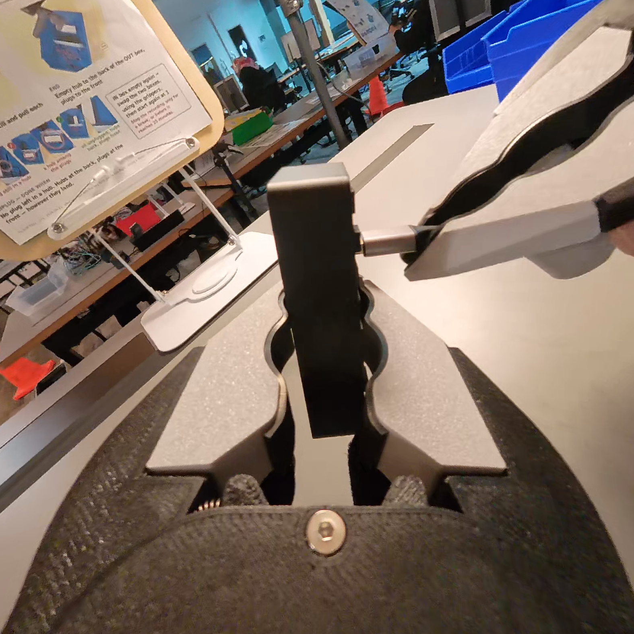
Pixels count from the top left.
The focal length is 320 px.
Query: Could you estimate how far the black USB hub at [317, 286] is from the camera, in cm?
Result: 10.3 cm
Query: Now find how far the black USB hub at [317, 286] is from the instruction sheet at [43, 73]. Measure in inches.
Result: 18.7 in
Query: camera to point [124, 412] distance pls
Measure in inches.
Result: 13.8 in
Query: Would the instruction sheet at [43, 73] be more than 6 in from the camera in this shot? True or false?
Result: true
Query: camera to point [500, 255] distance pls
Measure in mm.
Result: 112 mm
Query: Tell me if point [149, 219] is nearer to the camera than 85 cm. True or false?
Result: false
